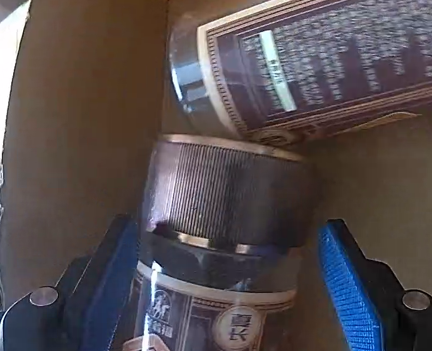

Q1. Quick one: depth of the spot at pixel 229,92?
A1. Roughly 12.4 centimetres.

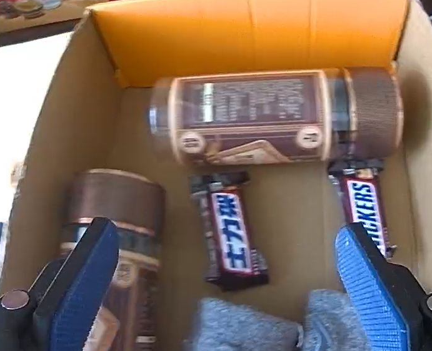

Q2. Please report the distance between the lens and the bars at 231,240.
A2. About 24.2 centimetres.

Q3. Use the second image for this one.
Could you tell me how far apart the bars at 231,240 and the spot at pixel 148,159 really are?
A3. Close to 9.6 centimetres.

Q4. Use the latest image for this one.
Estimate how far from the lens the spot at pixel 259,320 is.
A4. 20.0 centimetres, roughly.

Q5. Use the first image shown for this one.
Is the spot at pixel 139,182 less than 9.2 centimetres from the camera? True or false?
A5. false

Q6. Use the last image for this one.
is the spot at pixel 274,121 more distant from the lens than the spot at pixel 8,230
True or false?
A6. true

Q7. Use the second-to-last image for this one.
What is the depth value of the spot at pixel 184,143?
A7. Roughly 12.2 centimetres from the viewpoint.

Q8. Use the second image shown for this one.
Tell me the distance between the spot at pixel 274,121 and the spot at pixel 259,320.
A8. Around 11.7 centimetres.

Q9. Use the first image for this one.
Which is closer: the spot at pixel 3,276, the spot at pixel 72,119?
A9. It's the spot at pixel 3,276.

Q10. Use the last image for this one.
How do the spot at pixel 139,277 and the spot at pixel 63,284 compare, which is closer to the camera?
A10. Closer: the spot at pixel 63,284

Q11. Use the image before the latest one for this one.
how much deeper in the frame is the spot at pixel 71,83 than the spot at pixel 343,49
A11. The gap is 5.9 centimetres.

